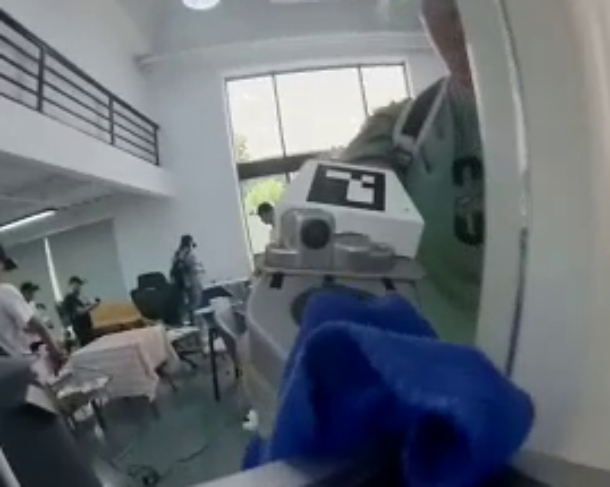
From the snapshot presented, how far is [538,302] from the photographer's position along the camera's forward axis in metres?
0.079

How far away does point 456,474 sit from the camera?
62 mm

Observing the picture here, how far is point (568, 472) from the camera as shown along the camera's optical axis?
2.12 inches

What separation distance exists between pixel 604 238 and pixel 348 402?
3.24 inches

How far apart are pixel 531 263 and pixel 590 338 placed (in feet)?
0.089

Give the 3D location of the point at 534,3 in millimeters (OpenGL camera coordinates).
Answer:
(59, 71, -72)

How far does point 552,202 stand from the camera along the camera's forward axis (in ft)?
0.248

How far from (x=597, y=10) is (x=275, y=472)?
0.143 meters

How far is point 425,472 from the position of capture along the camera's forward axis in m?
0.067

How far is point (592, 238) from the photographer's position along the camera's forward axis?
6.6cm

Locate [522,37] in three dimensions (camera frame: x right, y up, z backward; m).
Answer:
(0.058, 0.062, -0.078)

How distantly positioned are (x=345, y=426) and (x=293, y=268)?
0.128 m

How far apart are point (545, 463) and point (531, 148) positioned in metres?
0.087

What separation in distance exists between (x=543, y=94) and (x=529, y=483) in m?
0.102

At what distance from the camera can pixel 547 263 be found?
7.7cm

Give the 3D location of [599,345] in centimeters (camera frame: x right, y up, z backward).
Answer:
(7.6, -2.7, -6.6)

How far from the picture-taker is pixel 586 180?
67mm

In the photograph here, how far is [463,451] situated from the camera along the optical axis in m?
0.063
